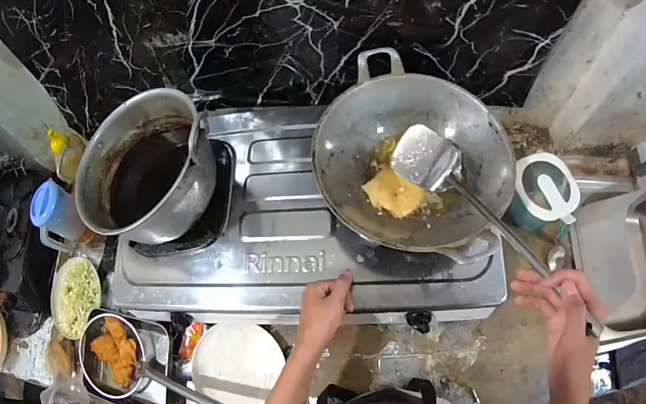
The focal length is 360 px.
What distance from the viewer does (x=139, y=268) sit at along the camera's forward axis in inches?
23.61

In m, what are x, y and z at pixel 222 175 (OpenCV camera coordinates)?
(-0.181, -0.051, 0.636)

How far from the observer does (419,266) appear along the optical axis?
525mm

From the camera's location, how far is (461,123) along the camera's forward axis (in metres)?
0.551

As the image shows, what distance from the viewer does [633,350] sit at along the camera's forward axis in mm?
495

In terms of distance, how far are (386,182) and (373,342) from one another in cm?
29.0

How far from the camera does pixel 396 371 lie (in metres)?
0.579

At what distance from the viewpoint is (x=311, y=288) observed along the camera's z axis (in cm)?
49.6

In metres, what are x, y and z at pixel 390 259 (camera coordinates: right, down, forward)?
(0.102, 0.087, 0.538)

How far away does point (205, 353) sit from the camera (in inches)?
24.71

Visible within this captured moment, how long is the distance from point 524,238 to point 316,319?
18.47 inches

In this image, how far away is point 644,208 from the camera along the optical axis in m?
0.711

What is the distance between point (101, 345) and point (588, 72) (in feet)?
3.734

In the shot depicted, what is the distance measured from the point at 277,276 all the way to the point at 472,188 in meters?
0.331

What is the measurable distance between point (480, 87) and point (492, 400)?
592 millimetres

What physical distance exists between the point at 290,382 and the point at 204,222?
315 mm

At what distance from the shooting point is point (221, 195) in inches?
24.46

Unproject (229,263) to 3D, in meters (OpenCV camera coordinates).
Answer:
(-0.155, 0.096, 0.574)

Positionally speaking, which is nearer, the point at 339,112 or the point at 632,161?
the point at 339,112
